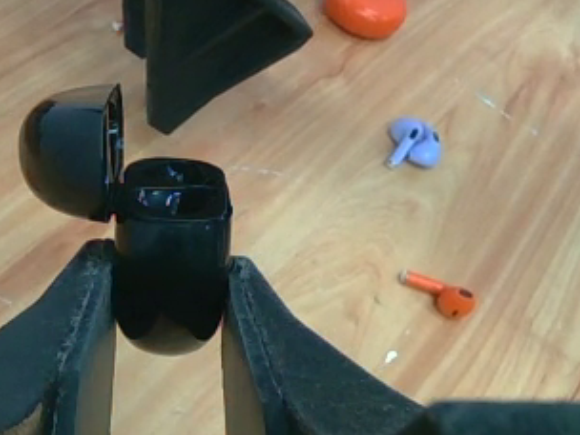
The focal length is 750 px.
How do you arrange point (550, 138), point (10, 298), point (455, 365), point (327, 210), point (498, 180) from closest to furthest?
point (10, 298) < point (455, 365) < point (327, 210) < point (498, 180) < point (550, 138)

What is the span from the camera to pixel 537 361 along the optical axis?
0.351 meters

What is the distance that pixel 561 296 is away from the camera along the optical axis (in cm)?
37.9

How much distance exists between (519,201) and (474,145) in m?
0.038

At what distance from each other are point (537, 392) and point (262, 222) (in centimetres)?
13.7

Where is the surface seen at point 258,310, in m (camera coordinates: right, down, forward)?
(-0.005, 0.013, 0.111)

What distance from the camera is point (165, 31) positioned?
10.82 inches

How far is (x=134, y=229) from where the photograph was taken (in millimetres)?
122

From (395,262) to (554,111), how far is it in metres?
0.176

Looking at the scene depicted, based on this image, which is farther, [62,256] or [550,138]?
[550,138]

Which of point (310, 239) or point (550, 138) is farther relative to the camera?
point (550, 138)

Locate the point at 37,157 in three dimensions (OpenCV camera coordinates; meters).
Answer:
(-0.043, -0.010, 0.123)

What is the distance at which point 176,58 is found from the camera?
11.27 inches

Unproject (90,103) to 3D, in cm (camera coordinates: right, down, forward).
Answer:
(-3.5, -2.0, 12.6)

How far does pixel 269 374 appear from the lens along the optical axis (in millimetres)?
87

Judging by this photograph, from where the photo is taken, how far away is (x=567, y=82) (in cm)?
49.0

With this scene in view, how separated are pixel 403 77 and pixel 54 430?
390mm

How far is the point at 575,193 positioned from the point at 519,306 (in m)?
0.094

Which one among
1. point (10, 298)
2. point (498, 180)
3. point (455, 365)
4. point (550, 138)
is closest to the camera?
point (10, 298)

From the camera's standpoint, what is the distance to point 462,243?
0.377 metres

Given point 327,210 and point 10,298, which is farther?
point 327,210

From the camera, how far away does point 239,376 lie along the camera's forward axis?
0.346ft

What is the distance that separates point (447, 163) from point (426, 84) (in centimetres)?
5.8
